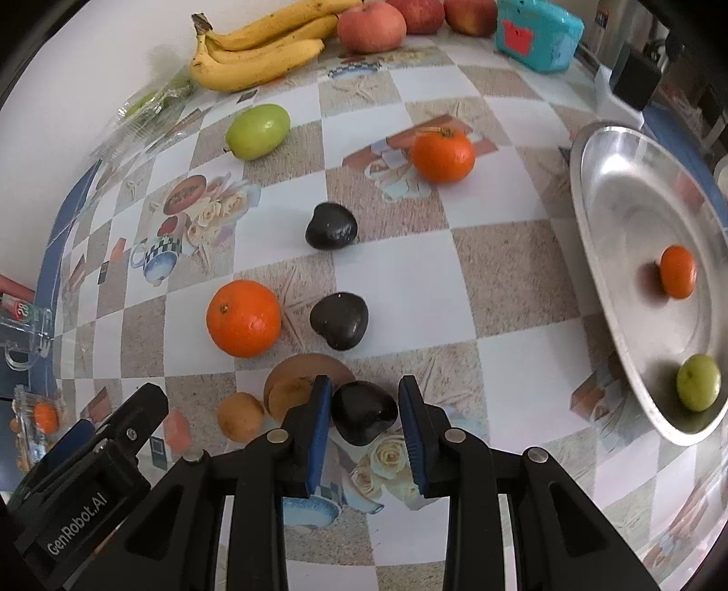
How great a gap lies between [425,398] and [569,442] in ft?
0.29

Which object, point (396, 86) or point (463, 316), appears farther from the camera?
point (396, 86)

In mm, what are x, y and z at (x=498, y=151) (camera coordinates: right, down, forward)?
(92, -109, 149)

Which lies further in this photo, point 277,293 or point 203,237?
point 203,237

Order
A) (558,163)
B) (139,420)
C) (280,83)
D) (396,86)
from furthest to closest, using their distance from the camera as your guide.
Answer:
(280,83) > (396,86) > (558,163) > (139,420)

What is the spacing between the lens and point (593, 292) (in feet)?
0.40

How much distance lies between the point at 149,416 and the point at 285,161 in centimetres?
18.2

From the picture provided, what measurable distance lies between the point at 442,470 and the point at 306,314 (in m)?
0.10

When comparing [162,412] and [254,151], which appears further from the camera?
[254,151]

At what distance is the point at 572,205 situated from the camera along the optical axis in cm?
13.4

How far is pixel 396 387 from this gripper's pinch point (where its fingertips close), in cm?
1.5

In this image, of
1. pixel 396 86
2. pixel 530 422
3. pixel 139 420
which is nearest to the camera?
pixel 139 420

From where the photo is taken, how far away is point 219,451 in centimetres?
13.8

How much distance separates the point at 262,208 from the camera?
0.17 metres

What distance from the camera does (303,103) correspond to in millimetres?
189

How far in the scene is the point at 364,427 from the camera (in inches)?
4.40

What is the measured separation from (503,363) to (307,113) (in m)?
0.23

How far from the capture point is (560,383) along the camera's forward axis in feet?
0.38

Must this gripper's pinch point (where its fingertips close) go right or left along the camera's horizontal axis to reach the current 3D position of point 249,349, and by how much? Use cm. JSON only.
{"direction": "left", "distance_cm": 5.6}

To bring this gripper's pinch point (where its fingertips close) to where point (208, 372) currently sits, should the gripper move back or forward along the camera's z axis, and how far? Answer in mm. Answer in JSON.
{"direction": "forward", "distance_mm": 22}

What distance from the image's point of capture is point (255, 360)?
0.482 feet

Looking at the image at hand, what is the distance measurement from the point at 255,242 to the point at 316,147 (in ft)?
0.27

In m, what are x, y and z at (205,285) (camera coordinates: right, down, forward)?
(-0.105, -0.018, 0.165)

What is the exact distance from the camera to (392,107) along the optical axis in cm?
17.2

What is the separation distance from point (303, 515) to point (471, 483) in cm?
11.2

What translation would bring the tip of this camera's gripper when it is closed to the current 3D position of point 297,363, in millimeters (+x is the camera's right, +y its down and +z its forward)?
(-35, -10, 13)

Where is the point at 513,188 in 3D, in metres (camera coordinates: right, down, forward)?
(0.093, -0.077, 0.142)
